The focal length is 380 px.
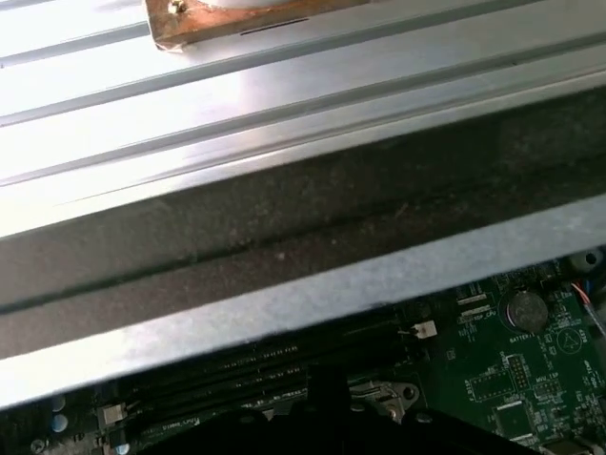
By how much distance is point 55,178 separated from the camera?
0.224 m

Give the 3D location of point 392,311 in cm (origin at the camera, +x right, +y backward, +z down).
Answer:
(4.4, -18.4, 4.1)

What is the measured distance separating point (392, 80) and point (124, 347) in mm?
227

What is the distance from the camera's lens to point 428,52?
23.2 centimetres

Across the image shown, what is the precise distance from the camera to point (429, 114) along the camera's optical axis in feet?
0.749

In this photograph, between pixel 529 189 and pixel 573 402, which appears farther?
pixel 573 402

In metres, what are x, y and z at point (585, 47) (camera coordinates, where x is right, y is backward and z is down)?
(0.177, -0.235, -0.113)

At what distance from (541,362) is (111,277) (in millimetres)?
207

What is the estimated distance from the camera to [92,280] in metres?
0.041

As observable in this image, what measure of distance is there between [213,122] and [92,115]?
0.245 ft

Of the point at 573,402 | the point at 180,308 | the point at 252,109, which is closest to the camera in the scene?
the point at 180,308

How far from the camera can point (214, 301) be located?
4.2 centimetres

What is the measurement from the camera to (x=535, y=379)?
0.181m

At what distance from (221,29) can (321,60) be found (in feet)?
0.211

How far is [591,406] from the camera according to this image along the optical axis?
179 millimetres

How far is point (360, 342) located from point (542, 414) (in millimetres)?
94

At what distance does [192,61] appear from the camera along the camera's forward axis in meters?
0.233

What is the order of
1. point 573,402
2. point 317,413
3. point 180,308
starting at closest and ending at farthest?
point 180,308, point 317,413, point 573,402

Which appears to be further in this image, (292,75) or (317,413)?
(292,75)

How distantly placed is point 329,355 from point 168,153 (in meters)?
0.148

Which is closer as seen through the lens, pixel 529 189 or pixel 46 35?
pixel 529 189

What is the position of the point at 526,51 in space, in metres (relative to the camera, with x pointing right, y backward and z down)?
(0.139, -0.233, -0.110)

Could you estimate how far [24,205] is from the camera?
0.222 meters
